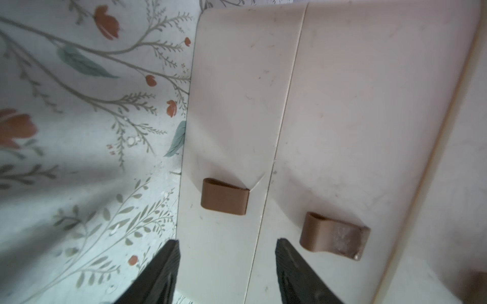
Q: my fingertips and the handle at <224, 197>: how far apart in centimetres? A rough figure will do.
A: 4 cm.
